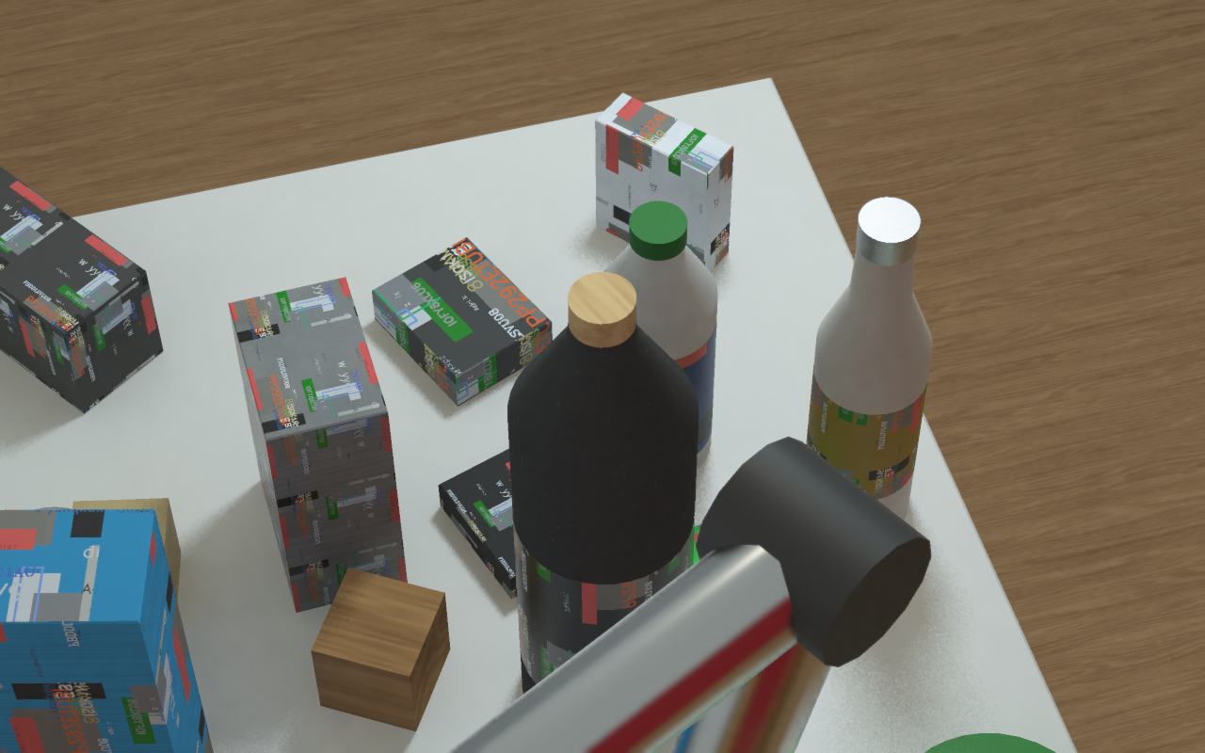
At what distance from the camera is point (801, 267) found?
152.6 centimetres

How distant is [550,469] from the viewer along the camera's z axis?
113.8 centimetres

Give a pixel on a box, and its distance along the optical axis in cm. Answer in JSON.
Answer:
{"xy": [462, 320], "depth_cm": 146.6}

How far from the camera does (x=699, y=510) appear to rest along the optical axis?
4.635ft

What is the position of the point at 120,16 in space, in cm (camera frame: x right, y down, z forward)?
(-54.7, -40.9, 287.6)

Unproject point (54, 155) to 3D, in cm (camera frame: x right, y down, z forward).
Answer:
(-59.3, -23.9, 273.9)

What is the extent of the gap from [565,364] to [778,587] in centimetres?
26.6

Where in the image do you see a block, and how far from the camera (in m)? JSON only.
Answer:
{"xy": [381, 648], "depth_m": 1.293}

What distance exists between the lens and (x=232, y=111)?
278.0 cm

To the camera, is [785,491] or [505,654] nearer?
[785,491]

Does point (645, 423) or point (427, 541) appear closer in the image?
point (645, 423)

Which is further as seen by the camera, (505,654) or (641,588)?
(505,654)

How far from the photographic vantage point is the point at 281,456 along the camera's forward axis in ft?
4.149

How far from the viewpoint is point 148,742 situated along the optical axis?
1.179m

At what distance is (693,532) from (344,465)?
7.39 inches

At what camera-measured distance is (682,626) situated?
872mm

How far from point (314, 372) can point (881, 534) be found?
18.66 inches

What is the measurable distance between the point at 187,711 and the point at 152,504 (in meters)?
0.164

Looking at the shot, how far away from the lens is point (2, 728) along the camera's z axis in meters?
1.169
